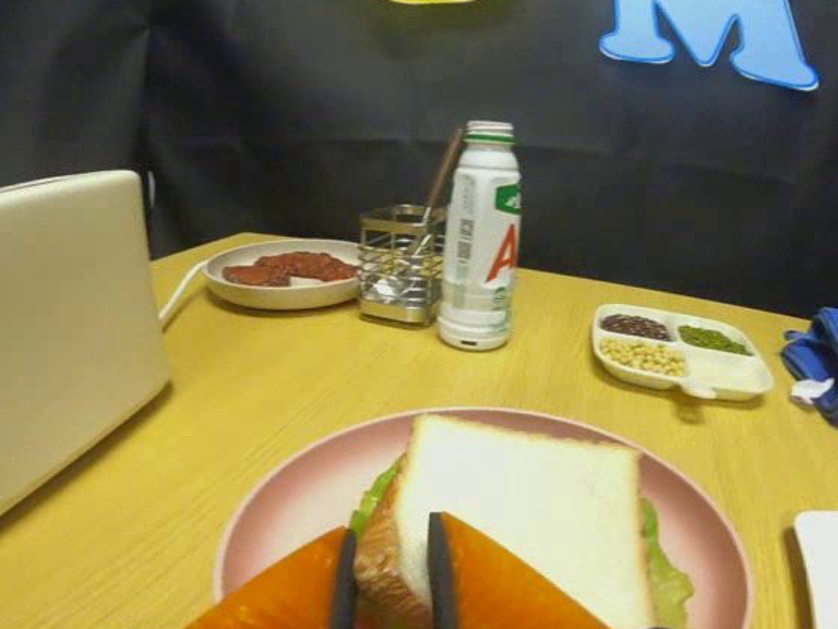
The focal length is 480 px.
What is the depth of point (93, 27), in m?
0.551
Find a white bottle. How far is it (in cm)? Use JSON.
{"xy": [481, 241], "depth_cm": 35.8}
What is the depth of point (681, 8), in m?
0.439
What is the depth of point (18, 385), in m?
0.180
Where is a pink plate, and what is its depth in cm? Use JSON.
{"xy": [279, 511], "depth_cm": 19.7}
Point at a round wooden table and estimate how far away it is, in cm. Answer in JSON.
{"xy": [129, 526], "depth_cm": 19.4}
